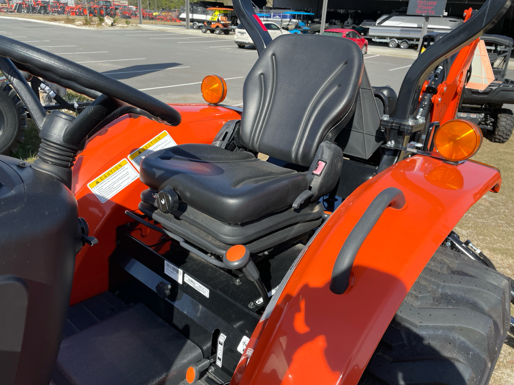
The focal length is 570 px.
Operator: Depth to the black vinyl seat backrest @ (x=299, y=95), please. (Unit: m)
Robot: 1.732 meters
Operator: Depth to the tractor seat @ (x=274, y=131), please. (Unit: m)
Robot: 1.757 meters
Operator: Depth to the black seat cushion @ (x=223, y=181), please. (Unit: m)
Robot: 1.449 meters
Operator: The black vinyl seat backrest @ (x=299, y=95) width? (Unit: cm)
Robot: 42.4 centimeters
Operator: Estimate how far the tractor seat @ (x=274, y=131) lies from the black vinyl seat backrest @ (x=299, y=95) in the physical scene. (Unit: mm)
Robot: 134 millimeters
